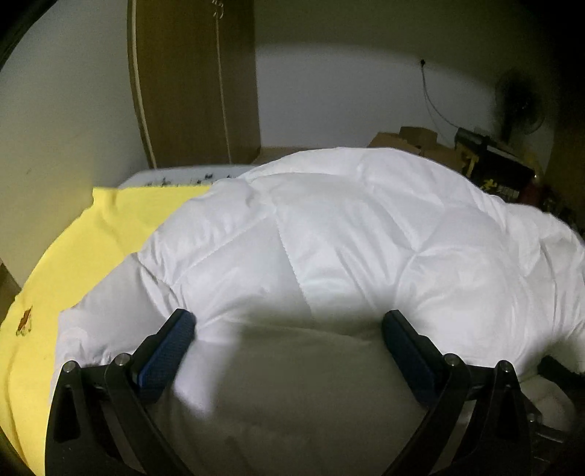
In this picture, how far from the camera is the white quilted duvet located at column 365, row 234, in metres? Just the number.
0.127
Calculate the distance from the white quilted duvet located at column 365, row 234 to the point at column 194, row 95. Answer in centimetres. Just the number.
91.5
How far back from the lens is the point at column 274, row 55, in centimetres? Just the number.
109.9
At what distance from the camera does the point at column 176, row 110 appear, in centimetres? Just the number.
61.3
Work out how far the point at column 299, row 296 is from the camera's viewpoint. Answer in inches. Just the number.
4.5
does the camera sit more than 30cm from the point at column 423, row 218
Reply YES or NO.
NO
